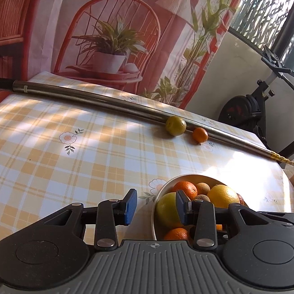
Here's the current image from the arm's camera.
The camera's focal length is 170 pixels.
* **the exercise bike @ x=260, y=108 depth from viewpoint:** 1.08 m
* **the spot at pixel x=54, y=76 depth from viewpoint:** 0.45 m
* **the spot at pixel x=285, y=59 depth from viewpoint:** 1.15 m
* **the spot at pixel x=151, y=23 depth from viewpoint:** 0.57 m
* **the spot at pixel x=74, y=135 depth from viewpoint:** 0.28 m
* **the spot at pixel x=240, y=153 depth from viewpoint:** 0.46 m
